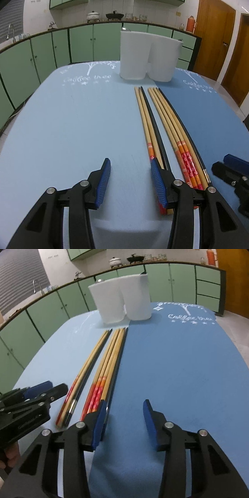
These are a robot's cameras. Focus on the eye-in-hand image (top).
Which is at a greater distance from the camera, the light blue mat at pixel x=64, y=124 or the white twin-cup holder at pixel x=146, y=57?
white twin-cup holder
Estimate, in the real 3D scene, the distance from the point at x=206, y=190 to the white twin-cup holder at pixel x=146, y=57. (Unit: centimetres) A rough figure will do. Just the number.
27
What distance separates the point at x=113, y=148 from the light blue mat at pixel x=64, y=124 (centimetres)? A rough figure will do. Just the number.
9
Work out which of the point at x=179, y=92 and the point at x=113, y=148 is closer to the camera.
point at x=113, y=148
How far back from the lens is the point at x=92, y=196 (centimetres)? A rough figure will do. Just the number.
7
